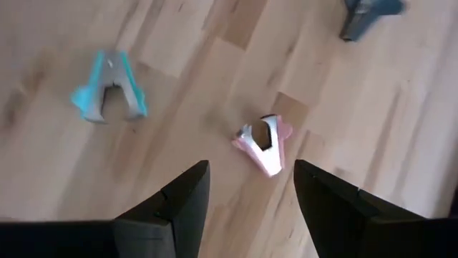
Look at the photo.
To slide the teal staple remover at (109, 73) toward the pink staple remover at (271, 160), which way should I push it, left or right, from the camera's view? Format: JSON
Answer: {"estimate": "right"}
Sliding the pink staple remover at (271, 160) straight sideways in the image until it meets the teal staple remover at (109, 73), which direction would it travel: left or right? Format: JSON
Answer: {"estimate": "left"}
